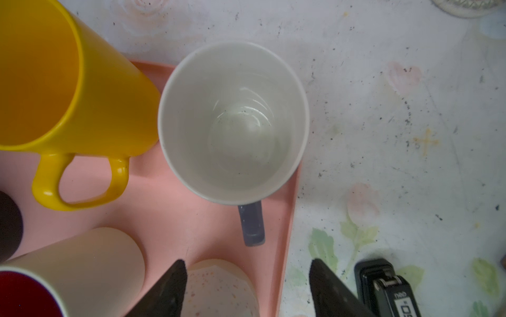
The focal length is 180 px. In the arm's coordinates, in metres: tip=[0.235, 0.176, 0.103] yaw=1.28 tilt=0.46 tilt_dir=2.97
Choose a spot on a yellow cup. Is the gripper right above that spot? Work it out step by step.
Yellow cup: pixel (79, 100)
Spot straight below the gripper: (250, 217)
Gap right in the image ≈ -0.085 m
Gap up in the image ≈ 0.083 m
Image right, in the arm's axes = (cos(yaw), sin(yaw)) = (cos(1.28), sin(1.28)) = (0.287, 0.958)
Image up, in the arm's axes = (-sin(yaw), cos(yaw)) = (-0.958, 0.287)
Move = gap right * image right + gap up * image up = -0.085 * (0.287, 0.958) + 0.083 * (-0.958, 0.287) = (-0.104, -0.058) m
New position = tip + move = (0.235, 0.176) + (-0.104, -0.058) = (0.131, 0.118) m
Length of the move = sqrt((-0.104)^2 + (-0.058)^2) = 0.119 m
Lined up (within 0.02 m)? 0.119 >= 0.02, so no
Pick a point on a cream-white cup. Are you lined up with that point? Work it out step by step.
Cream-white cup: pixel (234, 109)
Spot straight below the gripper: (250, 217)
Gap right in the image ≈ -0.016 m
Gap up in the image ≈ 0.104 m
Image right, in the arm's axes = (cos(yaw), sin(yaw)) = (cos(1.28), sin(1.28)) = (0.287, 0.958)
Image up, in the arm's axes = (-sin(yaw), cos(yaw)) = (-0.958, 0.287)
Move = gap right * image right + gap up * image up = -0.016 * (0.287, 0.958) + 0.104 * (-0.958, 0.287) = (-0.104, 0.015) m
New position = tip + move = (0.235, 0.176) + (-0.104, 0.015) = (0.131, 0.191) m
Length of the move = sqrt((-0.104)^2 + 0.015^2) = 0.105 m
Lined up (within 0.02 m)? 0.105 >= 0.02, so no
